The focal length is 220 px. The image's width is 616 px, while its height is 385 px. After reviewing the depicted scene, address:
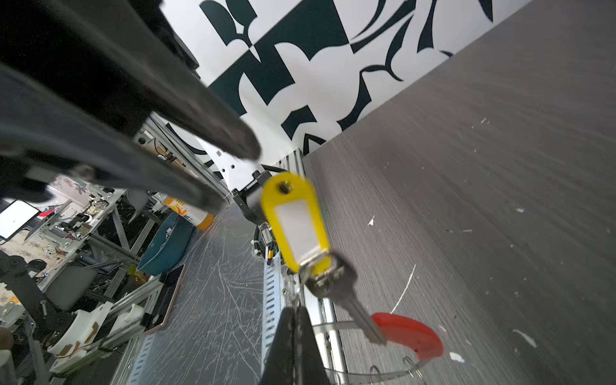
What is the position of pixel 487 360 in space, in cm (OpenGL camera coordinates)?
(18.1, -14.4, -20.1)

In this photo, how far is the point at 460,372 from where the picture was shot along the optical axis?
20.5 cm

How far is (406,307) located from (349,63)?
562 mm

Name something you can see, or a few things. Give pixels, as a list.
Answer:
- keyring [410,333]

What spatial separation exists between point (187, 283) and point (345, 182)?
483mm

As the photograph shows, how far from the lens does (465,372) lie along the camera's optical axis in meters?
0.204

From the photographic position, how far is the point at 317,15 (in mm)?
520

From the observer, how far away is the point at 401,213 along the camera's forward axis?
345 mm

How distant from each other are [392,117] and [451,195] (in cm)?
26.5

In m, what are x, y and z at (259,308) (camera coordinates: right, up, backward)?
(-0.061, -0.192, -0.387)

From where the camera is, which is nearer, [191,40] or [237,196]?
[237,196]

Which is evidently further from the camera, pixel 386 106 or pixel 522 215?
pixel 386 106

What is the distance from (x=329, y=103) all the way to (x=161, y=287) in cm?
70.6

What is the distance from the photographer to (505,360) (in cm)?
19.4

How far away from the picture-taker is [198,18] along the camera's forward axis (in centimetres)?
50.1

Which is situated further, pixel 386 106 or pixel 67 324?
pixel 67 324

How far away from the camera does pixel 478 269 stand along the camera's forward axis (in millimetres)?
245

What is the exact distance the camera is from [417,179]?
0.366 metres
